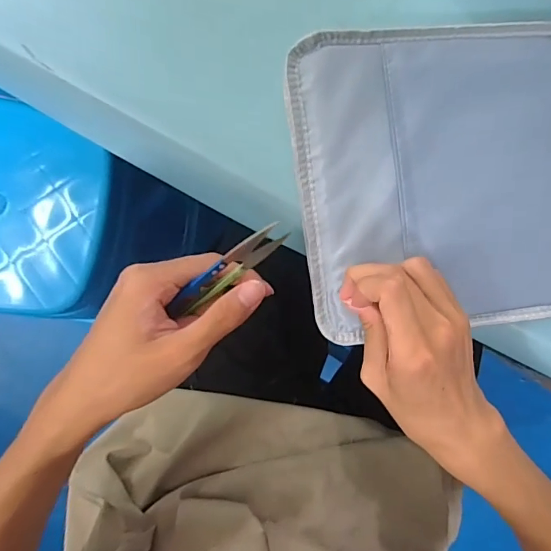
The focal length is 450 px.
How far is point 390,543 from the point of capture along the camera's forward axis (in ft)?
1.573

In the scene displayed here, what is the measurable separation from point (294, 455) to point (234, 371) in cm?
11.0

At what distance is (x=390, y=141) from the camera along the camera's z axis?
1.058ft

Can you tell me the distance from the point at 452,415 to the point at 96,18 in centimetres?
39.7

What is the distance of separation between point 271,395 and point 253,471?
80 millimetres

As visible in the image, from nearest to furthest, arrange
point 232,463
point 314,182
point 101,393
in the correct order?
point 101,393, point 314,182, point 232,463

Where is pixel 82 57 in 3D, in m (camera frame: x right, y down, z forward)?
(-0.138, -0.165, 0.372)

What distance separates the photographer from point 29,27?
14.34 inches

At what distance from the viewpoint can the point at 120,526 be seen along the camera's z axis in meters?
0.473

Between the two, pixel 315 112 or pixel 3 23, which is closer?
pixel 315 112

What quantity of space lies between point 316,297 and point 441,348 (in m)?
0.107

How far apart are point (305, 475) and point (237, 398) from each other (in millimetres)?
109

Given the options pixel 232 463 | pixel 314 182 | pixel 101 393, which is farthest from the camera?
pixel 232 463

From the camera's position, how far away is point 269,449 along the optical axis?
19.08 inches

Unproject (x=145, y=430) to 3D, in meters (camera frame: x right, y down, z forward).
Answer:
(-0.127, 0.164, 0.511)

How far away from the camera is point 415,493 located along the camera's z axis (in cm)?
48.1

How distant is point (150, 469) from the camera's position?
48.5cm

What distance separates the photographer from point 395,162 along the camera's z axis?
1.056 feet

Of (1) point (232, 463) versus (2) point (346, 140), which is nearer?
(2) point (346, 140)

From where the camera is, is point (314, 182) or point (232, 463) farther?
point (232, 463)

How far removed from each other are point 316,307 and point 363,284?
7.1 cm

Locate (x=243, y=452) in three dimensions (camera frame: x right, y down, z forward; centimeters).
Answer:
(-2.5, 18.4, 48.4)

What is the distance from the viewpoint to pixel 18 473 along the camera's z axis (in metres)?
0.317
